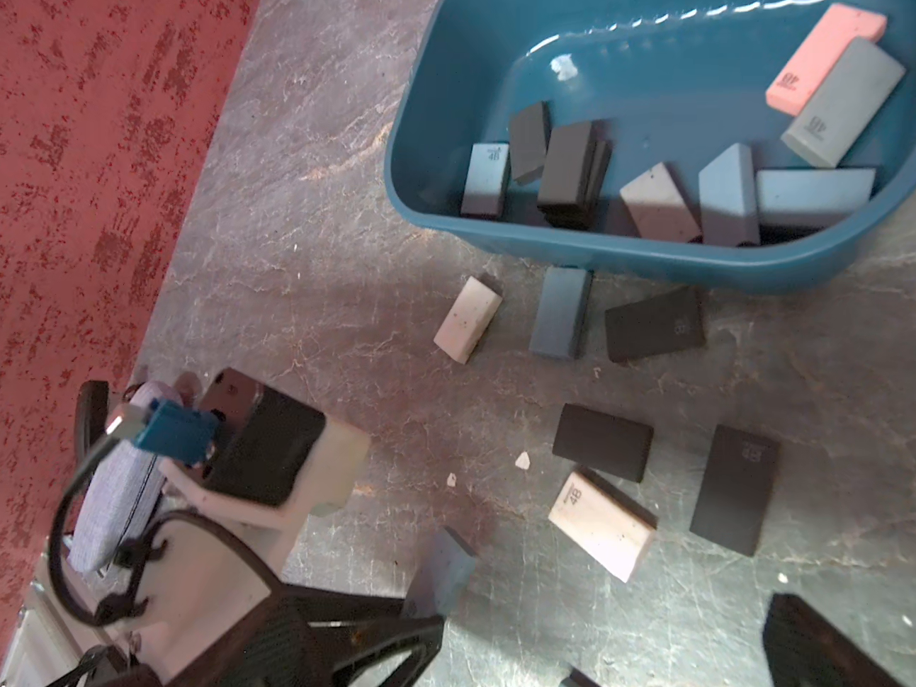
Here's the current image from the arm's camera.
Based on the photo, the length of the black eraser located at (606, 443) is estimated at 45 mm.
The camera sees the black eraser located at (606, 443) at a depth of 224 mm.
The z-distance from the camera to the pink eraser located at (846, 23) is 209 mm.
